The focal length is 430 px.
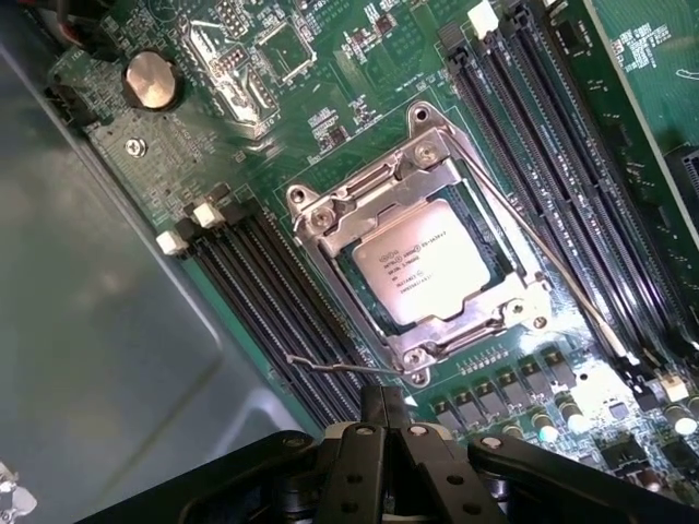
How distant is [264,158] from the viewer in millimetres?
170

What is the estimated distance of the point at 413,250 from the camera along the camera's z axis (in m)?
0.165

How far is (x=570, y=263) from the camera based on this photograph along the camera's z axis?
0.536 feet

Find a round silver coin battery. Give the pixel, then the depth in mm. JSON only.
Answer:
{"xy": [151, 80], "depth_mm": 162}

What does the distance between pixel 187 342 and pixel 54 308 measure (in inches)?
2.10

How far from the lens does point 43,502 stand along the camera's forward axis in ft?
0.338

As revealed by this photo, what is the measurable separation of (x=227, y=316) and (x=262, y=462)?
0.360ft

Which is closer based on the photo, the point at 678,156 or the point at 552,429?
the point at 678,156

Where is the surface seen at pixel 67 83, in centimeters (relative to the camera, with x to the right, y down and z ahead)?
(-11.4, -7.5, 17.3)

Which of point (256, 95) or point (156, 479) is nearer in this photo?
point (156, 479)

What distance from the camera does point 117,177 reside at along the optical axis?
7.16 inches

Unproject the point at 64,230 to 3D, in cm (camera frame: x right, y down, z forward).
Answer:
(-9.9, -1.3, 14.9)

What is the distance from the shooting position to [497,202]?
159mm

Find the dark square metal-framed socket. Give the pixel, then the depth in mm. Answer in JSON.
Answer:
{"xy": [362, 200], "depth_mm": 163}

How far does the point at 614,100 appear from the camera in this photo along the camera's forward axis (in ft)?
0.411

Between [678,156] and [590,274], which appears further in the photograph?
[590,274]

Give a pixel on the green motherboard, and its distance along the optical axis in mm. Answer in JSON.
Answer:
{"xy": [328, 120], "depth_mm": 162}

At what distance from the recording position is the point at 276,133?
0.546 ft

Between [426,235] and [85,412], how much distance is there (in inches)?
4.91
